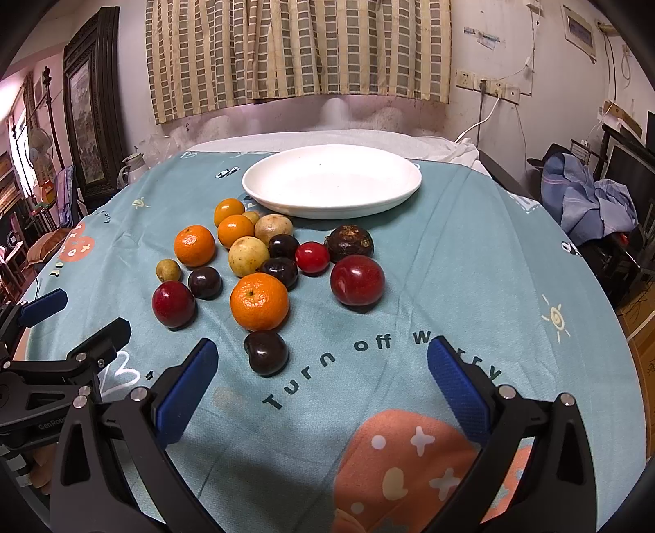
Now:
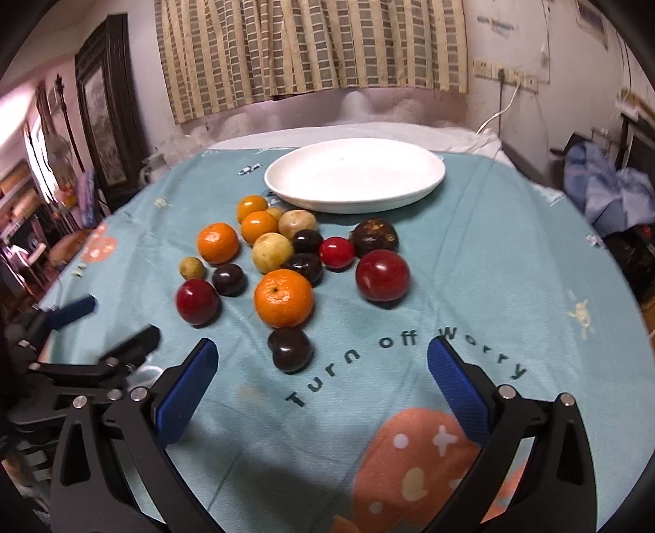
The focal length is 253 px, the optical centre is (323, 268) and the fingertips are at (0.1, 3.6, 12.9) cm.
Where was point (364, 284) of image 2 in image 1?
[339, 288]
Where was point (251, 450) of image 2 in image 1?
[230, 453]
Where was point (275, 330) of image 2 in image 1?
[251, 333]
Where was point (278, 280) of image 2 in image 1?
[254, 284]
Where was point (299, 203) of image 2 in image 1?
[275, 208]
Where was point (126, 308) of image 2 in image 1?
[103, 309]
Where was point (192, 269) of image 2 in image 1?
[169, 271]
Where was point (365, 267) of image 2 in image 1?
[340, 272]
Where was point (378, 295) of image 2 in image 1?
[353, 299]
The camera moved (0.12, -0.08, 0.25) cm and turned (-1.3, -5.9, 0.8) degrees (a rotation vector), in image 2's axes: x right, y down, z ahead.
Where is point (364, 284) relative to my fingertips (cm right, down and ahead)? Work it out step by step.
In image 1: (339, 288)
Lens distortion: small
With the camera's turn undone = (339, 288) rotated by (1.3, 5.9, -0.8) degrees = (366, 282)
Parallax in x = 366 - 364 = 2 px, too small to triangulate
Estimated depth ≈ 18.2 cm
Right of the camera = (x - centre x) · depth / focal length = (364 - 323) · 18.2 / 253 = 2.9 cm
Down from the camera = (y - centre y) · depth / focal length = (284 - 268) · 18.2 / 253 = 1.2 cm
Offset = (right, down, depth) - fingertips = (2.9, 1.2, 18.2) - (0.1, 3.6, 12.9) = (2.8, -2.4, 5.3) cm
Between the fingers? no
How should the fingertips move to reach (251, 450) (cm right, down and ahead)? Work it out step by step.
In image 1: (230, 453)
Lens distortion: too large to triangulate
Estimated depth ≈ 11.4 cm
Right of the camera ≈ -4.2 cm
Down from the camera ≈ 10.6 cm
Offset = (right, down, depth) - fingertips = (-4.2, 10.6, 11.4) - (0.1, 3.6, 12.9) = (-4.3, 7.0, -1.5) cm
Between the fingers? no
